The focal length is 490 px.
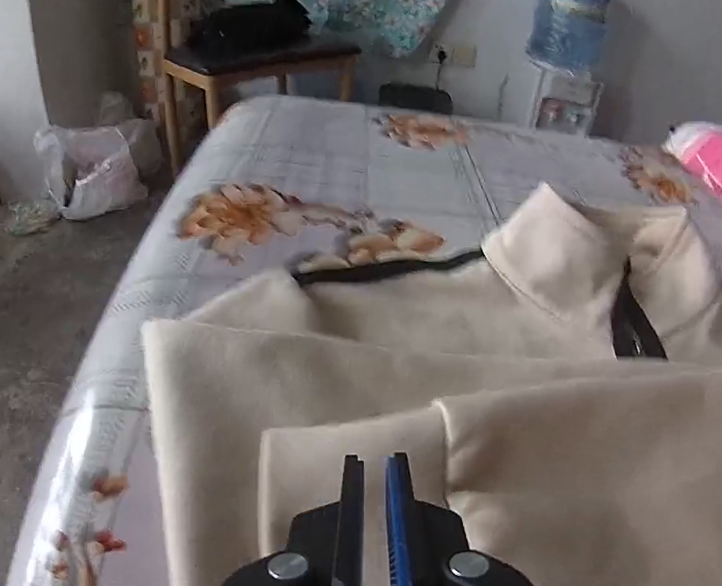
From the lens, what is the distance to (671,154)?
0.55m

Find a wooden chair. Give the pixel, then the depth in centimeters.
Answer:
(246,53), 99.1 centimeters

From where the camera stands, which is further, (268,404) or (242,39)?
(242,39)

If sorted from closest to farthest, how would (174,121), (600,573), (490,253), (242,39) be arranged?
(600,573), (490,253), (242,39), (174,121)

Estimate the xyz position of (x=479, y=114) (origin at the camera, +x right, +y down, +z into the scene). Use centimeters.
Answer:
(45.0, -69.6, 175.2)

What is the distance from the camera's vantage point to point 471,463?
173 mm

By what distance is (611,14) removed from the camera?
1.43 meters

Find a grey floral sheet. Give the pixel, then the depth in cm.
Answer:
(365,171), 40.7 cm

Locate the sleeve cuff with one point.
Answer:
(333, 479)

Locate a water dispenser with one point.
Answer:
(570,21)

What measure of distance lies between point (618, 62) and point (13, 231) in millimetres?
2151

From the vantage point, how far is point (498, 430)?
18.1 cm

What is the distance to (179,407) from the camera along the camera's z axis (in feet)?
0.60

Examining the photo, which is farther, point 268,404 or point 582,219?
point 582,219

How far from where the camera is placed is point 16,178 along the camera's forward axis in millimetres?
1215

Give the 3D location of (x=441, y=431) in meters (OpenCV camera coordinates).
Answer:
(0.030, 0.052, 0.177)

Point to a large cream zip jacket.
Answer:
[523,377]

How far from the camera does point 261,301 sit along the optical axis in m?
0.24

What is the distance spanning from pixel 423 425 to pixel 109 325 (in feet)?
0.62

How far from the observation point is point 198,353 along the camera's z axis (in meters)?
0.20

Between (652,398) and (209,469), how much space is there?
20.3 cm

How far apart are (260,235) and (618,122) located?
1.91 meters
